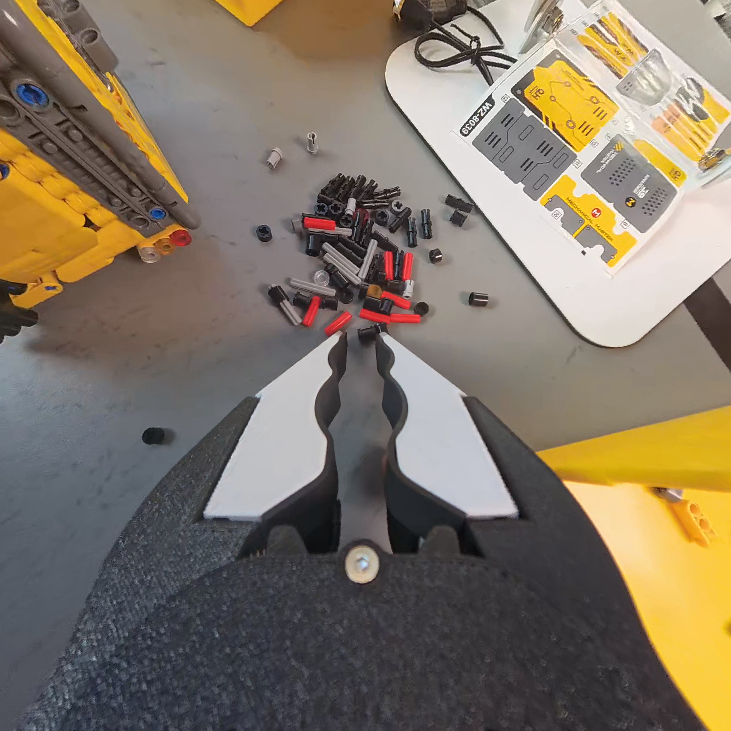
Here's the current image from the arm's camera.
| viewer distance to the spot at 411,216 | 0.170 metres |
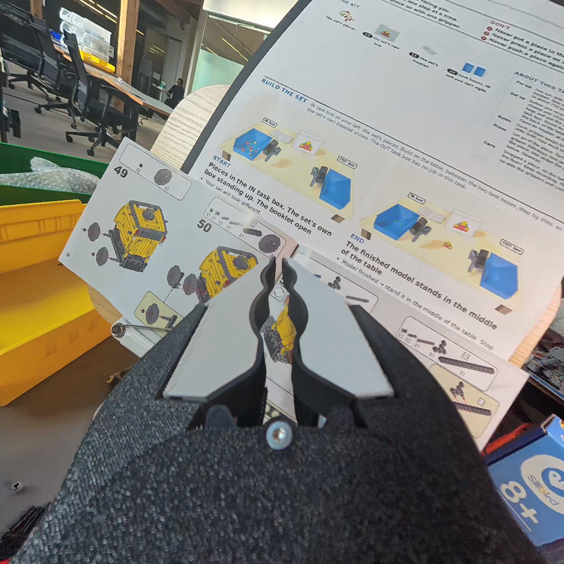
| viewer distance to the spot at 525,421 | 1.588 metres |
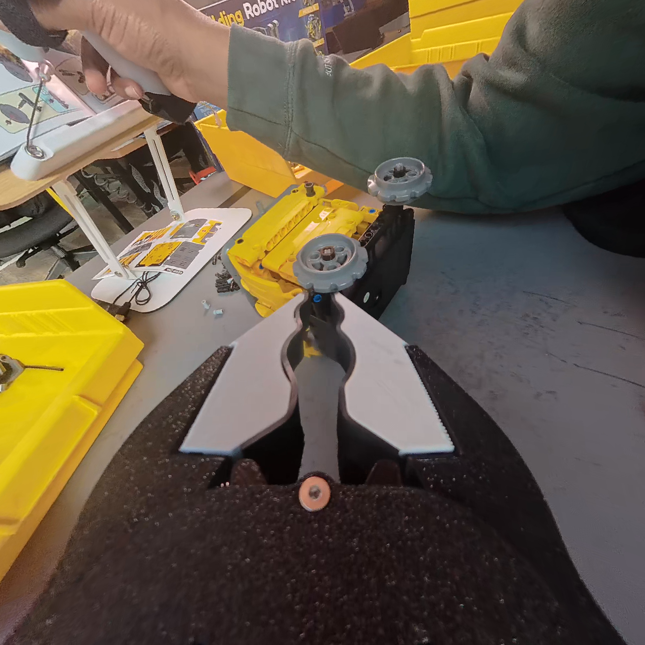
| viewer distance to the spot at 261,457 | 0.067 metres |
